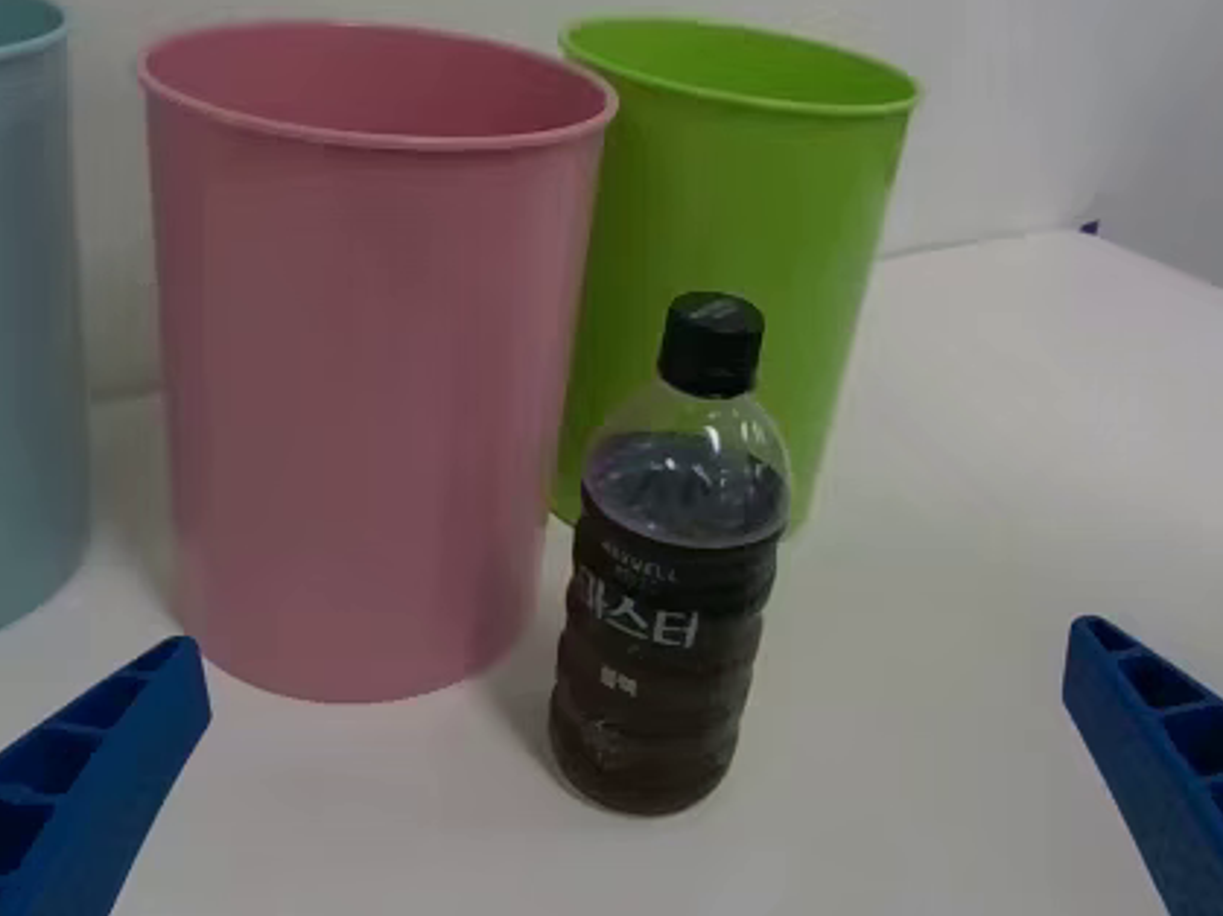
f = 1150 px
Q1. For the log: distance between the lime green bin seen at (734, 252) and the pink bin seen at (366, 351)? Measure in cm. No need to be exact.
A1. 17 centimeters or so.

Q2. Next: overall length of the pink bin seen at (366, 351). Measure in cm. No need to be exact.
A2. My estimate is 27 centimeters.

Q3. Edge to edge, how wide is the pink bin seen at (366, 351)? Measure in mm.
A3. Just about 142 millimeters.

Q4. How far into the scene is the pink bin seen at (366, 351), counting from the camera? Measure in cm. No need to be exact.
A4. I'd say 36 centimeters.

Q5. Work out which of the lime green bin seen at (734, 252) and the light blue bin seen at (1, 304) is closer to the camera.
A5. The light blue bin is nearer.

